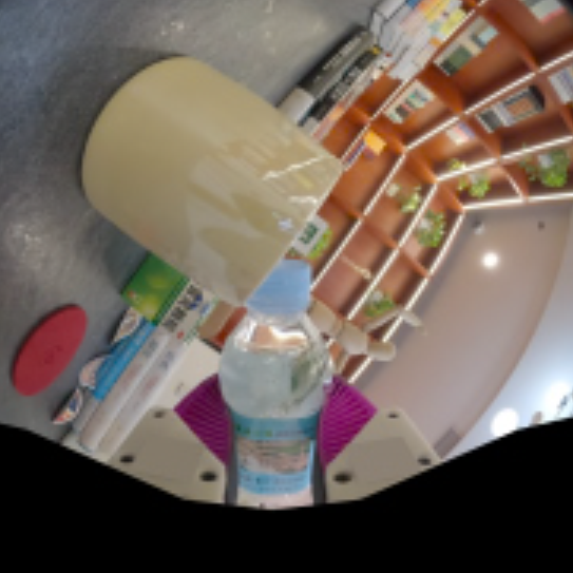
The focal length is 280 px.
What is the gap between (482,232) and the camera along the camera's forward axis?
2.148 m

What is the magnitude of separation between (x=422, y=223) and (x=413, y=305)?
2.530ft

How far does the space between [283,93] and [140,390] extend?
15.29 inches

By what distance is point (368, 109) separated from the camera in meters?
2.180

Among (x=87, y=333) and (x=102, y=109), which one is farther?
(x=87, y=333)

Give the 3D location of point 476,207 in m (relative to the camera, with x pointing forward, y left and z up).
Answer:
(2.093, -1.830, 0.694)

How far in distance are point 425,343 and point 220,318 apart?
1.919 m

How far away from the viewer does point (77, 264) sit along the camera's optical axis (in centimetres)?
12.4

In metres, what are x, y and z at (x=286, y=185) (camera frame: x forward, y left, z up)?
(0.081, 0.000, 0.031)

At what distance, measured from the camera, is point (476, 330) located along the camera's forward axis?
1.729 metres

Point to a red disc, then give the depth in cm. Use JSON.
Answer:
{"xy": [55, 346], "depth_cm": 13.7}

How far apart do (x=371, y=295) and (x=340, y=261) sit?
42.7 centimetres

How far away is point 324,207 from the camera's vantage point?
7.833 feet

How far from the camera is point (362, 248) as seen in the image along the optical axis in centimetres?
247.6

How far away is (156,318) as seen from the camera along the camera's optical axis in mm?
224

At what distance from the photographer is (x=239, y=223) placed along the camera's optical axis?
0.270 ft

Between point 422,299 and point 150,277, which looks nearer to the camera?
point 150,277

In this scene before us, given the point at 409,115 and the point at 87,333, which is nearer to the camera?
the point at 87,333
